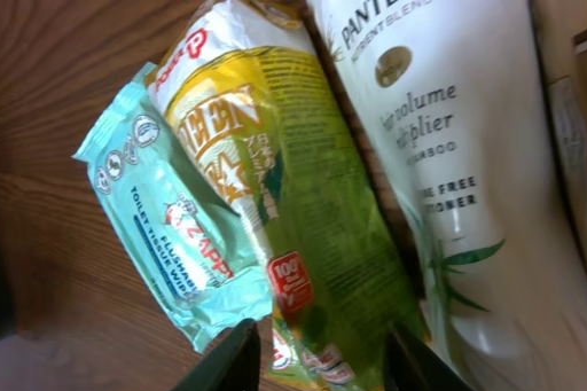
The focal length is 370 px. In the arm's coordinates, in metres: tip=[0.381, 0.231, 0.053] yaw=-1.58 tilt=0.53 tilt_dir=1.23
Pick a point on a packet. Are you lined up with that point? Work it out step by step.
Packet: at (243, 98)
Going straight down, the gripper lands at: (337, 321)
Offset right in the image: about -0.031 m
Offset up in the image: about 0.060 m
Image right, in the arm's axes = (cos(yaw), sin(yaw)) = (cos(-1.58), sin(-1.58)) = (-0.009, -1.000)
Image up, in the arm's axes = (-sin(yaw), cos(yaw)) = (1.000, -0.009)
Move = offset right * image right + offset up * image up = -0.031 * (-0.009, -1.000) + 0.060 * (1.000, -0.009) = (0.060, 0.030) m
Goal = tip + move = (0.381, 0.231) + (0.060, 0.030) = (0.441, 0.261) m
Length of the move = sqrt(0.060^2 + 0.030^2) = 0.067 m
Lined up (within 0.02 m)? 0.067 >= 0.02, so no
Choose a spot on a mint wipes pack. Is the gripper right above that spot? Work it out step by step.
Mint wipes pack: at (181, 264)
Going straight down, the gripper lands at: (337, 321)
Offset right in the image: about -0.092 m
Offset up in the image: about -0.013 m (measured parallel to the ground, though from here the point appears above the landing spot)
Image right, in the arm's axes = (cos(yaw), sin(yaw)) = (cos(-1.58), sin(-1.58)) = (-0.009, -1.000)
Image up, in the arm's axes = (-sin(yaw), cos(yaw)) = (1.000, -0.009)
Move = offset right * image right + offset up * image up = -0.092 * (-0.009, -1.000) + (-0.013) * (1.000, -0.009) = (-0.012, 0.092) m
Goal = tip + move = (0.381, 0.231) + (-0.012, 0.092) = (0.369, 0.323) m
Length of the move = sqrt((-0.012)^2 + 0.092^2) = 0.093 m
Lined up (within 0.02 m)? 0.093 >= 0.02, so no
